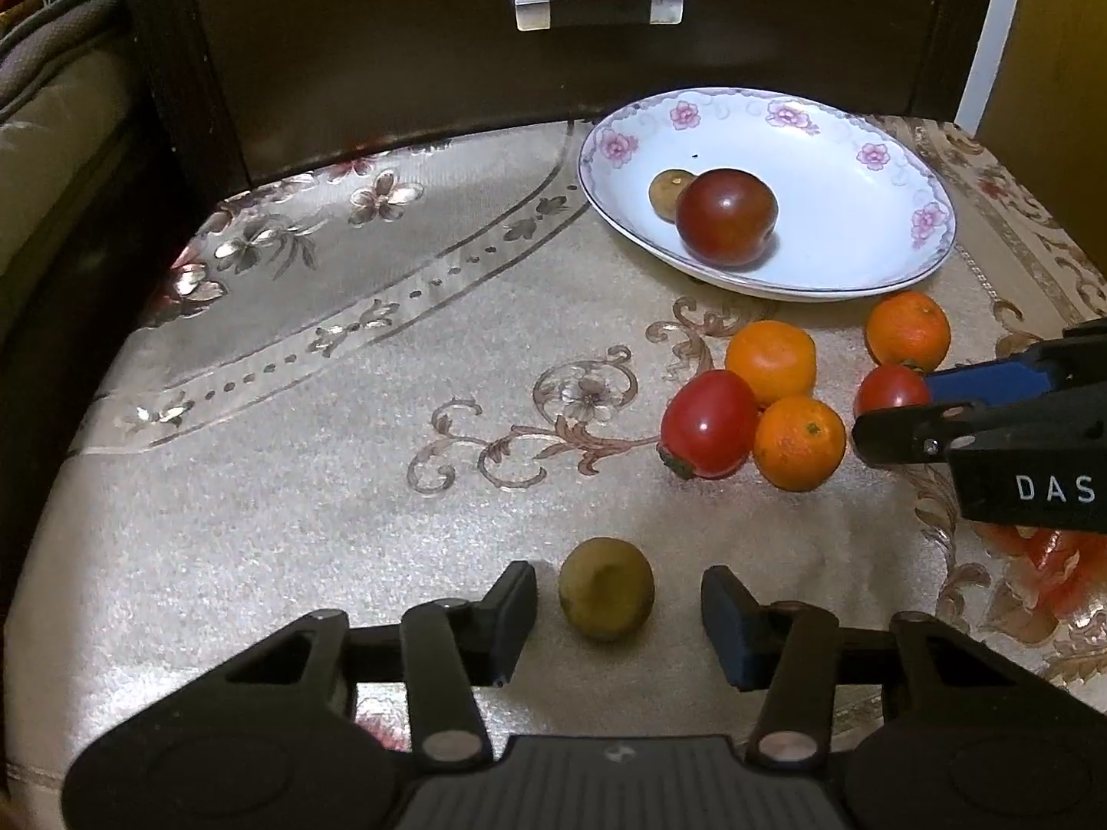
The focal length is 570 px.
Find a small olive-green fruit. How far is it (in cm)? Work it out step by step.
Location: (607, 588)
Edge pixels: (606, 538), (606, 643)
Span in the image = 643 − 538 = 105 px
Physical span ≈ 2.9 cm
Distance from the camera = focal length × physical span / span in the image = 570 × 2.9 / 105 = 15.7 cm
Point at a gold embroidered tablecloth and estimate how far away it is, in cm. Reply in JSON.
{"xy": [308, 433], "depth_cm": 19.4}
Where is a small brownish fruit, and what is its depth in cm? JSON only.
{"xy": [670, 193], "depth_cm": 23.8}
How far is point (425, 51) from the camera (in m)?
0.25
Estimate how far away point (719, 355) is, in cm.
21.9
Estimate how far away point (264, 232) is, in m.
0.26
